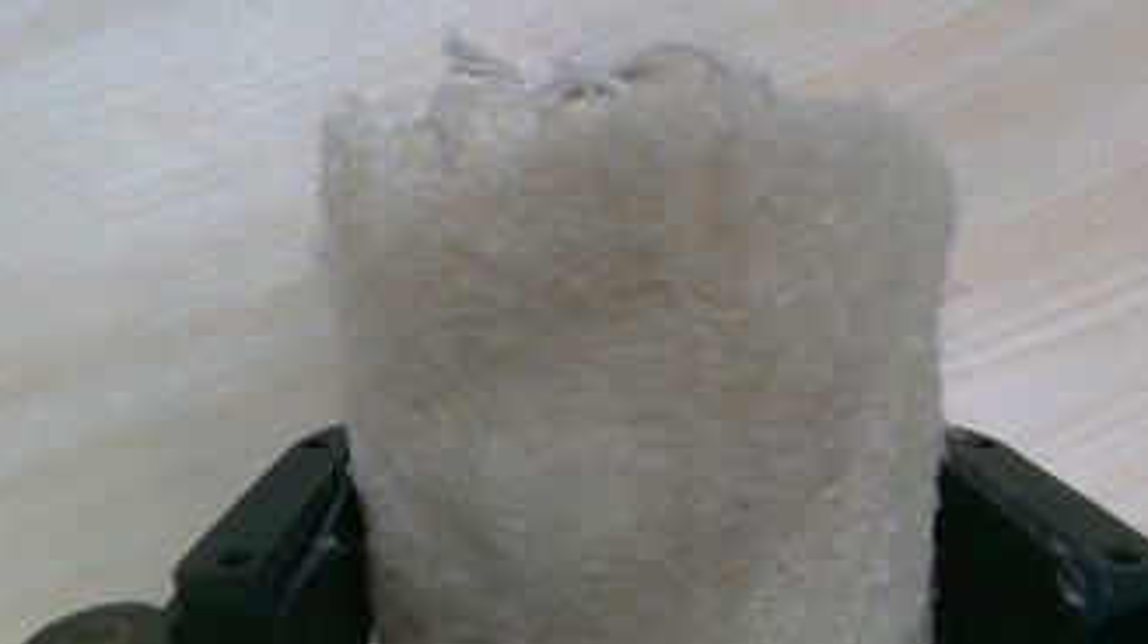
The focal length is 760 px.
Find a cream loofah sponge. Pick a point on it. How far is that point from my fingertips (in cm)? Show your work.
Where the fingertips would meet: pixel (632, 470), depth ~ 11.4 cm
Cream loofah sponge: pixel (635, 243), depth ~ 6.1 cm
Ahead = object depth - fingertip depth = 6.1 - 11.4 = -5.3 cm
Right of the fingertips ~ -0.4 cm
Down from the fingertips ~ -2.2 cm
Total distance = sqrt(ahead**2 + right**2 + down**2) = sqrt((-5.3)**2 + (-0.4)**2 + (-2.2)**2) = 5.8 cm
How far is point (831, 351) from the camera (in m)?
0.066
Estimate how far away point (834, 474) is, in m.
0.069
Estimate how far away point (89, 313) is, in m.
0.123
